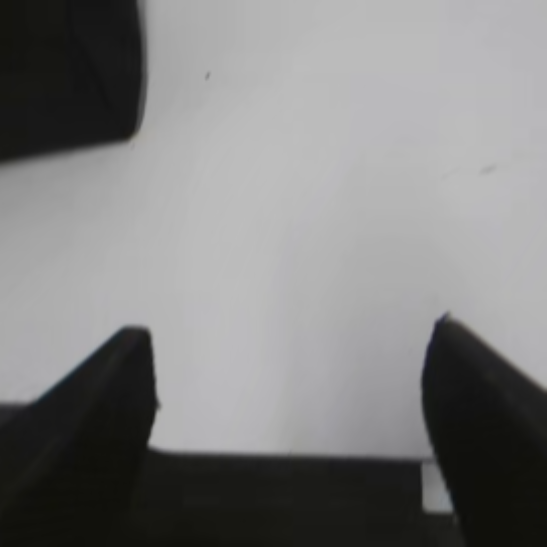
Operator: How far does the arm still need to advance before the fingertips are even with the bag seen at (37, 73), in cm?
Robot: About 26cm
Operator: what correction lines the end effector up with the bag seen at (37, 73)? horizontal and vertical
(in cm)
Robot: Left: 15cm and up: 3cm
